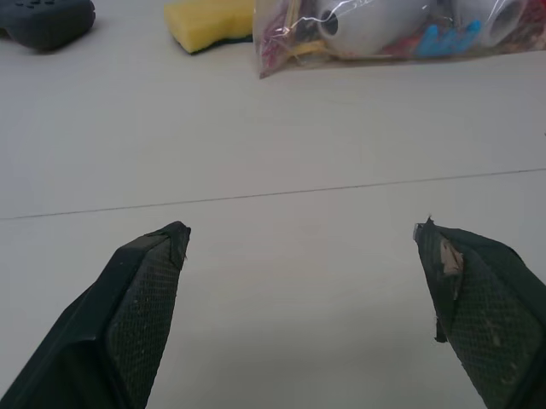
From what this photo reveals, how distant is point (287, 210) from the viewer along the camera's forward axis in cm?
16.0

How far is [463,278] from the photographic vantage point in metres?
0.075

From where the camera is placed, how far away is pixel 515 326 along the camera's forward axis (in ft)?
0.197

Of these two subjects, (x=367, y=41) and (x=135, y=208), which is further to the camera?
(x=367, y=41)

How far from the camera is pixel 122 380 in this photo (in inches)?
2.41

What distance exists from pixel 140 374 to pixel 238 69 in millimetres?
242

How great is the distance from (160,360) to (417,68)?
269mm

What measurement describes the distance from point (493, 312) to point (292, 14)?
0.246 metres

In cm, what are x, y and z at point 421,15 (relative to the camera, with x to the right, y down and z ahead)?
(11.1, -14.3, 25.0)

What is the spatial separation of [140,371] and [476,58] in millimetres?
322

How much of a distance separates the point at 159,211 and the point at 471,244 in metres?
0.132

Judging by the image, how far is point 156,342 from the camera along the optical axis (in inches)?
3.02

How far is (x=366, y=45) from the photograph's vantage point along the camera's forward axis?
0.847ft

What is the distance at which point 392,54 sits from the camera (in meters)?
0.266

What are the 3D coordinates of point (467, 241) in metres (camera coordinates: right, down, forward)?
(0.045, 0.008, 0.077)

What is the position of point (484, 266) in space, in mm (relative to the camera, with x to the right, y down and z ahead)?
(44, 13, 69)

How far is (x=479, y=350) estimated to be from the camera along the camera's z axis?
0.069 meters

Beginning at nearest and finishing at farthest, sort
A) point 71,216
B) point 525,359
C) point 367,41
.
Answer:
point 525,359 → point 71,216 → point 367,41

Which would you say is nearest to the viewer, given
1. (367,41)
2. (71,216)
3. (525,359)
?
(525,359)

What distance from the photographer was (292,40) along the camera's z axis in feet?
0.850

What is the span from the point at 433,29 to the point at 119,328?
0.971ft

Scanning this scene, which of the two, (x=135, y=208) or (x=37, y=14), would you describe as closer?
(x=135, y=208)

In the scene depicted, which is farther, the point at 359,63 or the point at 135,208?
the point at 359,63
